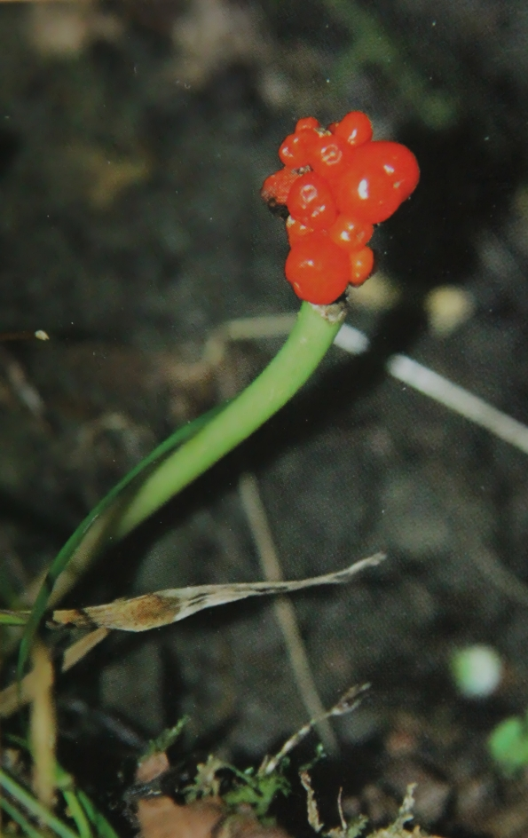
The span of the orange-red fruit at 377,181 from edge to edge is 0.014 meters.
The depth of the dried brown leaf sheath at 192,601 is 0.215 meters.
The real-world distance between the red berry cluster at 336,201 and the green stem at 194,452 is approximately 0.073 meters.
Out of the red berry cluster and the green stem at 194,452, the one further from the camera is the green stem.
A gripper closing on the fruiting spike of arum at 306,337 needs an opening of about 0.038 meters.
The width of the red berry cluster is 0.029 meters.
